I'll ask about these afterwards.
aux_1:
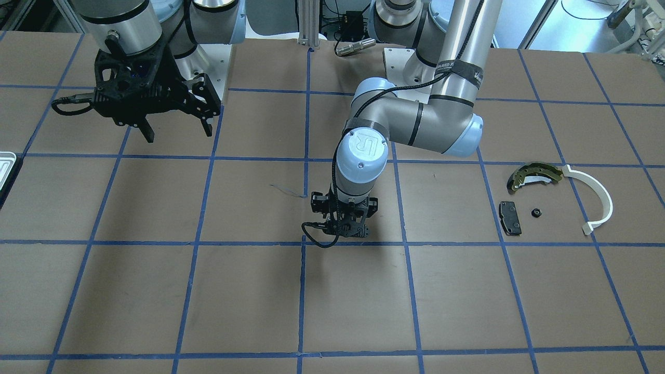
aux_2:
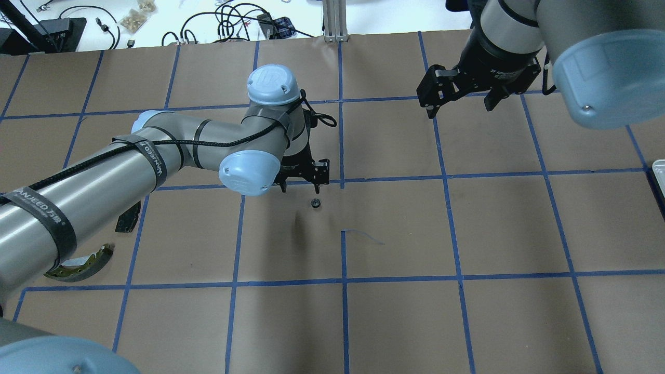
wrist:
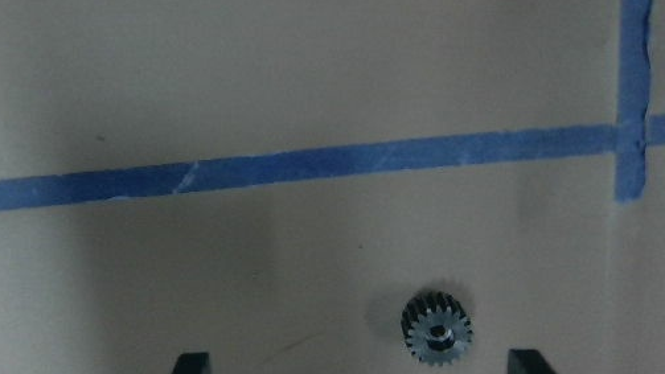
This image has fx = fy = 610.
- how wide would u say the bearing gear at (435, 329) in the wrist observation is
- 23 mm
